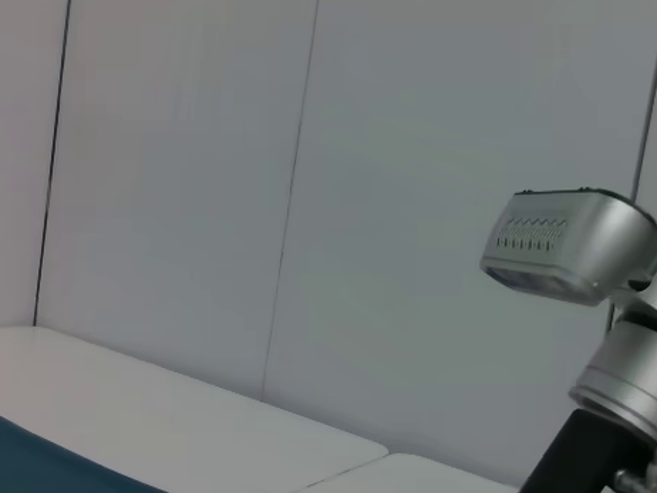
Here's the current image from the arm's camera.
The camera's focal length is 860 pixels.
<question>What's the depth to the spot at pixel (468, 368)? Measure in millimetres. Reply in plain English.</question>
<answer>Relative to the camera, the spot at pixel (468, 368) sits at a depth of 881 millimetres.</answer>
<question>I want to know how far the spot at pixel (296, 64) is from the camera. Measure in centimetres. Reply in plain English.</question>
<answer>The z-distance from the camera to the spot at pixel (296, 64) is 98.3 centimetres.</answer>
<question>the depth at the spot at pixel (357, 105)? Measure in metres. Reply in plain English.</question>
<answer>Seen from the camera, the spot at pixel (357, 105) lies at a depth of 0.946 metres.</answer>
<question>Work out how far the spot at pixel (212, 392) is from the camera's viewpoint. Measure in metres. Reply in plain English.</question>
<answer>The spot at pixel (212, 392) sits 0.986 metres from the camera.</answer>
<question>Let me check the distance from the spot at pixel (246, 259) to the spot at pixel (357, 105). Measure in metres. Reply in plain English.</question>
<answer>The segment joining the spot at pixel (246, 259) and the spot at pixel (357, 105) has a length of 0.220 metres.</answer>
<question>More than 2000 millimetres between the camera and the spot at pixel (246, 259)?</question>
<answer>Nope</answer>
